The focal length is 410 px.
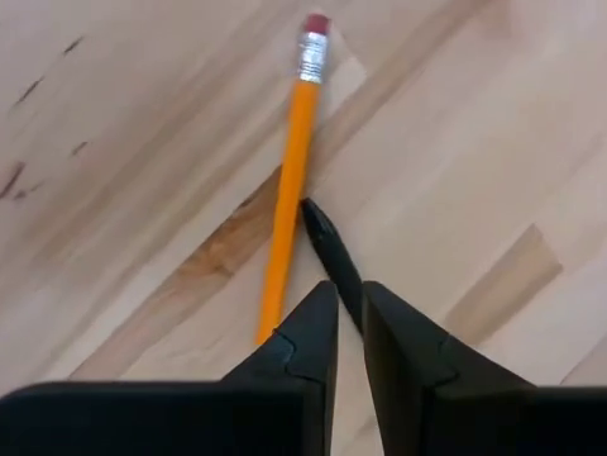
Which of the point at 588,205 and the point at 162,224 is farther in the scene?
the point at 588,205

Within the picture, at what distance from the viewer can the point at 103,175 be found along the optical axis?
0.401ft

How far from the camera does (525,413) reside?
0.123 feet

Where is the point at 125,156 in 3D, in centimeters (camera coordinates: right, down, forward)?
(-5.2, -2.1, 12.3)

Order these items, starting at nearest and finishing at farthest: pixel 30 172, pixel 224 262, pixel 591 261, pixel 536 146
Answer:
pixel 30 172 → pixel 224 262 → pixel 536 146 → pixel 591 261

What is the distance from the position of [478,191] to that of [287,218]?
0.080 metres

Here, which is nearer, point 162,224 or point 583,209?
point 162,224

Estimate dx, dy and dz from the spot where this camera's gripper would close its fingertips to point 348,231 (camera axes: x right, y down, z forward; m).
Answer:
(0.003, -0.019, 0.039)

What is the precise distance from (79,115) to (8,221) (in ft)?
0.119

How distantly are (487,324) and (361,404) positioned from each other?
6.6 cm

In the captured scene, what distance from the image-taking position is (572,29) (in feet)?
0.512

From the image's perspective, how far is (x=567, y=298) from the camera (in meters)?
0.188

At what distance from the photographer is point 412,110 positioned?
145mm

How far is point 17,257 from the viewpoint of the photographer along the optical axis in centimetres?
12.1

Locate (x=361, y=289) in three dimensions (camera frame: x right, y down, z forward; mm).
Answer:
(21, 23, 151)

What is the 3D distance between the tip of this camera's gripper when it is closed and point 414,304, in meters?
0.064

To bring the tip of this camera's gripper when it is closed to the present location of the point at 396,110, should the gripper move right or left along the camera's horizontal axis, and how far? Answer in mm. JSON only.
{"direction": "right", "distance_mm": 19}

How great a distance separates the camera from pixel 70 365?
13.2 cm

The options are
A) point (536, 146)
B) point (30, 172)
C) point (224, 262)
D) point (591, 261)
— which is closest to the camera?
point (30, 172)

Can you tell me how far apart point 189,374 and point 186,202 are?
0.061 m

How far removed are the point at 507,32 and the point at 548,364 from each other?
0.500ft

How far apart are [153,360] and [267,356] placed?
89mm

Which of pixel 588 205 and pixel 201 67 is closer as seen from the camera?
pixel 201 67

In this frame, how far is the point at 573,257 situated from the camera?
0.183 m

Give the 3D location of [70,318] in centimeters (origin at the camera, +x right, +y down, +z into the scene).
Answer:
(-7.2, 2.8, 12.9)

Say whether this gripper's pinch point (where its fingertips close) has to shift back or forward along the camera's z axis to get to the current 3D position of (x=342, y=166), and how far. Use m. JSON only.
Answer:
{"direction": "forward", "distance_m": 0.033}

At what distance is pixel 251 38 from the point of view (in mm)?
125
